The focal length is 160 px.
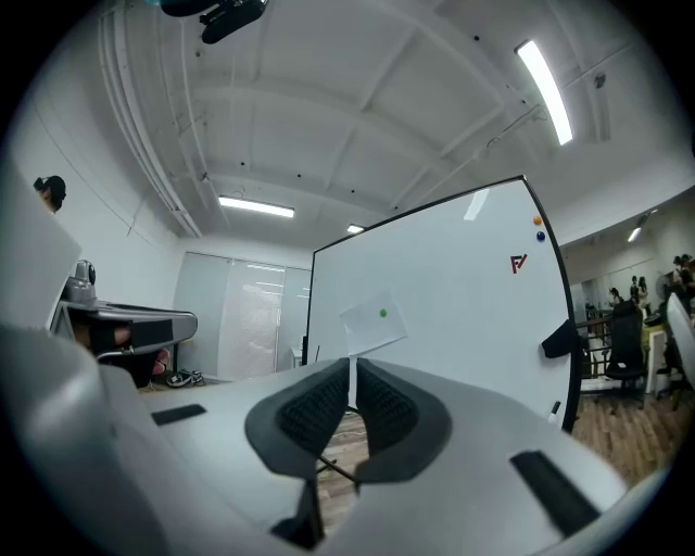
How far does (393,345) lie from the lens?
61.4cm

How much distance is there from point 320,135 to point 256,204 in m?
1.492

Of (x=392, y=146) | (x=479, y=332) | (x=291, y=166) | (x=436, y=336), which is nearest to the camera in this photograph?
(x=479, y=332)

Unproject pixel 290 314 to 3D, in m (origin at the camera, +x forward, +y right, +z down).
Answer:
(3.348, -1.258, 0.791)

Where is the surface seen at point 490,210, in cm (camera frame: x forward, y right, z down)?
(46.9, 51.9, -24.8)

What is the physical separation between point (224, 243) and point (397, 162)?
3.879 metres

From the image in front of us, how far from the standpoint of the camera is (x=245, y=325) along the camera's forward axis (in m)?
2.959

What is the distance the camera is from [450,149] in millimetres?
2037

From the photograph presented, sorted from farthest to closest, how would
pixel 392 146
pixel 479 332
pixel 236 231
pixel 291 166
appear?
pixel 236 231
pixel 291 166
pixel 392 146
pixel 479 332

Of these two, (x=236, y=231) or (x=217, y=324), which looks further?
(x=236, y=231)

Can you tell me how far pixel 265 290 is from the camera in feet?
10.663

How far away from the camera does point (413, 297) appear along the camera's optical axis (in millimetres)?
612

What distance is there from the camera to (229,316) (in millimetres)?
2860

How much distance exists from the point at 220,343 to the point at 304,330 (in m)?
1.786

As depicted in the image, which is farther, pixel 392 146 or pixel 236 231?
pixel 236 231

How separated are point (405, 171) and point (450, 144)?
0.920 m

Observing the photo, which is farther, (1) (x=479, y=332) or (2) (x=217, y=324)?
(2) (x=217, y=324)

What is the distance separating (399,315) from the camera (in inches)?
24.87

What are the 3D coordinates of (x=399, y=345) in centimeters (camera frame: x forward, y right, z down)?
(59.9, 19.4, 26.8)

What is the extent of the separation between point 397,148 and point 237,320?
14.061 feet

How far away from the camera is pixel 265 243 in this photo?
344.9 centimetres

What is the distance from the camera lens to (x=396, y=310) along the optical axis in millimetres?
644

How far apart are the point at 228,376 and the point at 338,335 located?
3.487m
